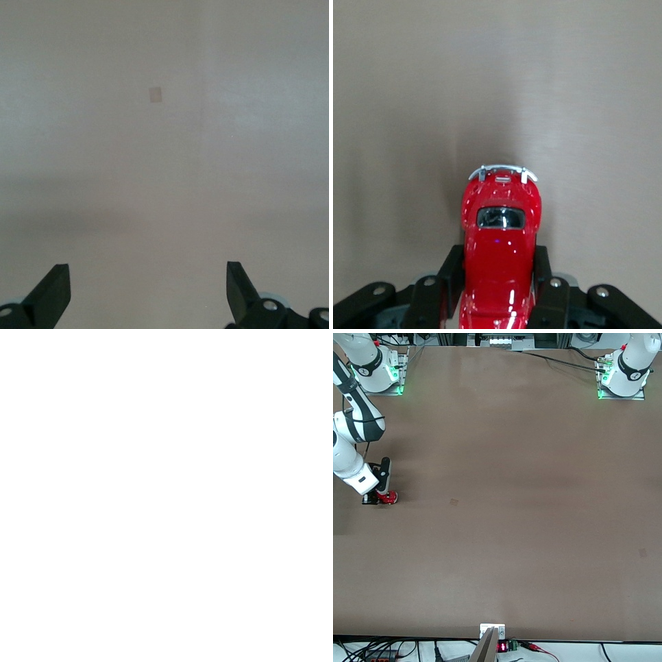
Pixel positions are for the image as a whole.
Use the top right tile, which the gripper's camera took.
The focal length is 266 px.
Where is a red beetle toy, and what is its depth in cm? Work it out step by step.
Location: (499, 253)
Endpoints: (464, 246), (535, 248)
Size in the image = √((535 − 464)² + (248 − 246)²) = 71 px
True size ≈ 3.6 cm
Depth = focal length × true size ÷ size in the image = 266 × 3.6 ÷ 71 = 13.5 cm
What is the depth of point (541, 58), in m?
0.175
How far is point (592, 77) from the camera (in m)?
0.180
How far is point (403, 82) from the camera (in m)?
0.167
